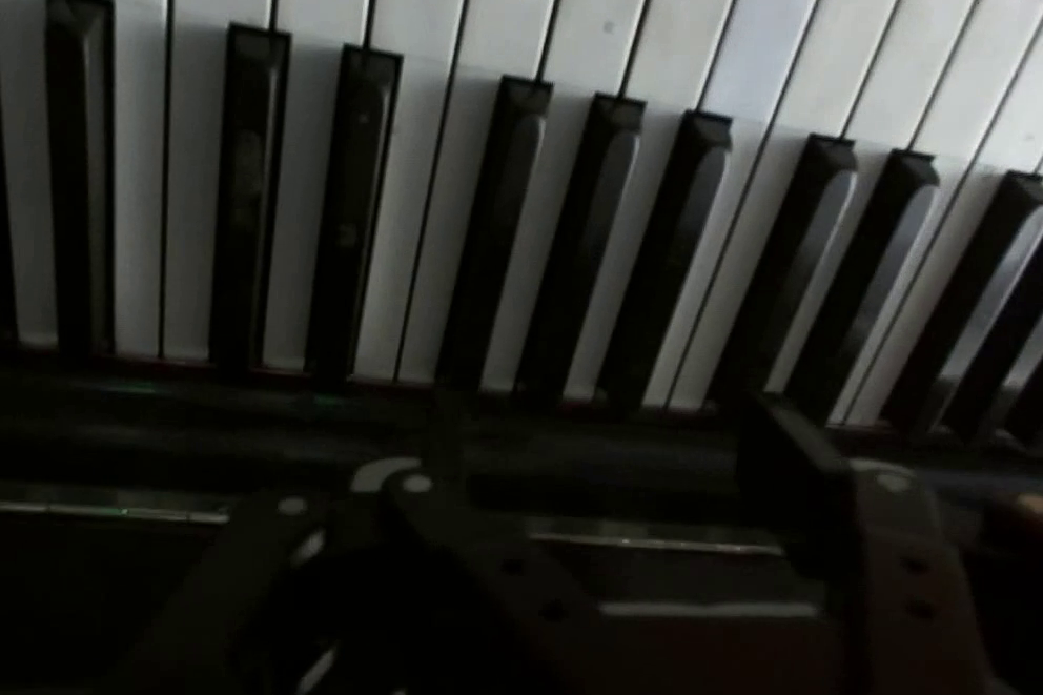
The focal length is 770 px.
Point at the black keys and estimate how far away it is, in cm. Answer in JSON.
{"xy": [253, 185], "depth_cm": 19.9}
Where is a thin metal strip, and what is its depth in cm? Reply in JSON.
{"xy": [12, 506], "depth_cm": 19.1}
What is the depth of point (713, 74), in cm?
21.0
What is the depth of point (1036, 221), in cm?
23.4
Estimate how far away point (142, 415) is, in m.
0.21
